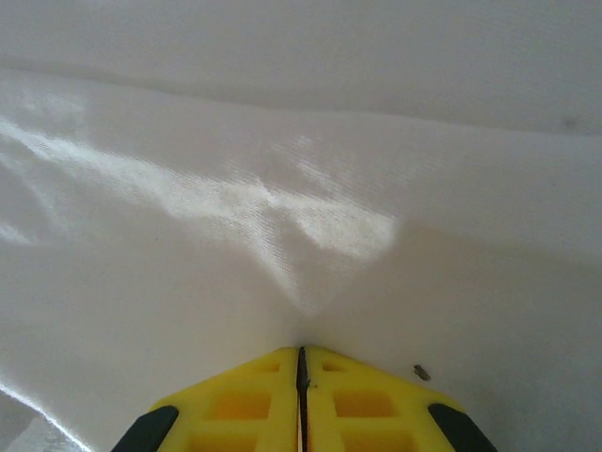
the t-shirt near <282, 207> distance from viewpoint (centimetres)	8.7
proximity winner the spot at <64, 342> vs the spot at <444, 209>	spot at <444, 209>
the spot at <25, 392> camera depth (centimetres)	14.7
